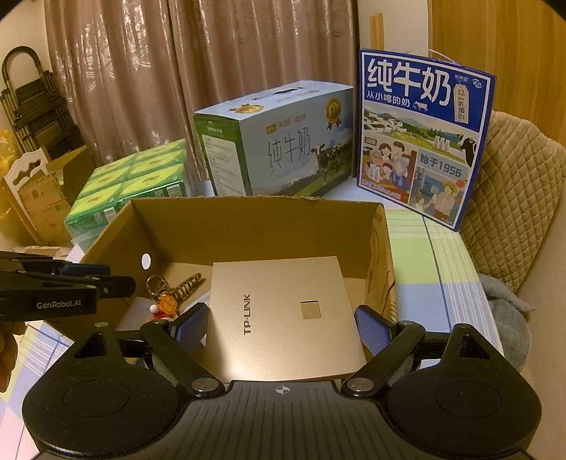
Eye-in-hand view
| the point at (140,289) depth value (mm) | 355 |
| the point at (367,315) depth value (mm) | 121 |
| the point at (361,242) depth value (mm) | 303 |
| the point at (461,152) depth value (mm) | 317 |
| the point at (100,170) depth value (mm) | 526 |
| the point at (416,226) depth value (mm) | 418 |
